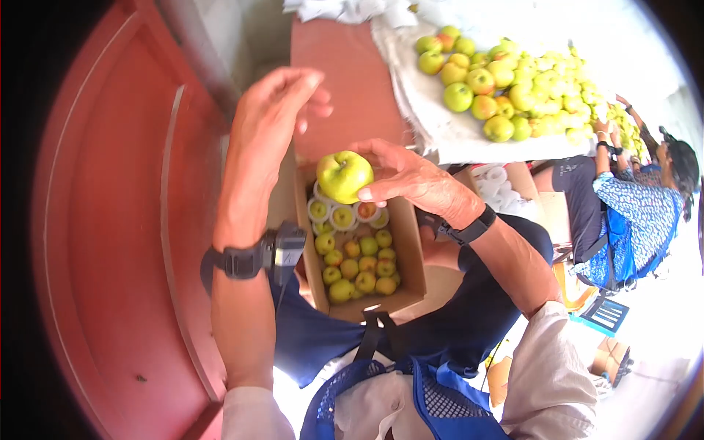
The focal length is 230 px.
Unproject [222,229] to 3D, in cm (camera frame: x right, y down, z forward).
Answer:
(-13.0, 0.2, 16.3)

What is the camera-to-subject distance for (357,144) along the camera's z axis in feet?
0.950

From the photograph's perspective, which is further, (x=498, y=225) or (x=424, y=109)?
(x=424, y=109)

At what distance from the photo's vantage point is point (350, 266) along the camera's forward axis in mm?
707

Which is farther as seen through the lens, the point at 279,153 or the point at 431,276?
the point at 431,276

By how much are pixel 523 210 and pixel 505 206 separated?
3.05 inches

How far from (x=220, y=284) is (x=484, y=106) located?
549 millimetres

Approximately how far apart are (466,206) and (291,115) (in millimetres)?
226

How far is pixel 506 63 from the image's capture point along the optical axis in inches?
14.37

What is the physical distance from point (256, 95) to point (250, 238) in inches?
5.20

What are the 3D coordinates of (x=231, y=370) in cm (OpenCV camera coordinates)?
(-18.6, 18.7, 20.6)

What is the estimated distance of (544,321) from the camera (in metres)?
0.228

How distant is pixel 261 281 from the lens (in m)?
0.224

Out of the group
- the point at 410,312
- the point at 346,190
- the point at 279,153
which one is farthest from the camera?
the point at 410,312

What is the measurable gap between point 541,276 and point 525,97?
393 millimetres

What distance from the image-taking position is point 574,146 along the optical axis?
480mm

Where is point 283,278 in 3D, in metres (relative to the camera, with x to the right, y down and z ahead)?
(-0.102, 0.058, 0.238)

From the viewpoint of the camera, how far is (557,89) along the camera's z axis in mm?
454

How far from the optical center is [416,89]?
1.344 ft

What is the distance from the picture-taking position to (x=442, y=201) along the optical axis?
26.5 cm

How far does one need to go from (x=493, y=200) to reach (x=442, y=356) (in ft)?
1.732

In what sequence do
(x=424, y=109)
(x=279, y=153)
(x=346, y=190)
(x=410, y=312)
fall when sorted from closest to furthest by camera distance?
(x=279, y=153)
(x=346, y=190)
(x=424, y=109)
(x=410, y=312)
